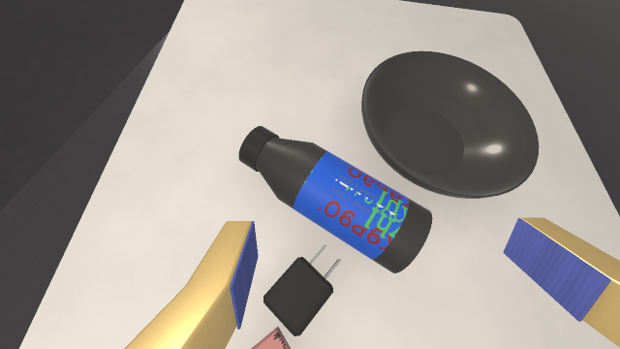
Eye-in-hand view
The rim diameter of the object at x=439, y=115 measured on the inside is 13.2 cm.
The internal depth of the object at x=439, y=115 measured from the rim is 3.6 cm.
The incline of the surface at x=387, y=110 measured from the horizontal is 36°.
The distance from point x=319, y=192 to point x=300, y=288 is 5.7 cm.
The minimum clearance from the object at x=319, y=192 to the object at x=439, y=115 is 1.2 cm.
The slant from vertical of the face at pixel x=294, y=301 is 90°.
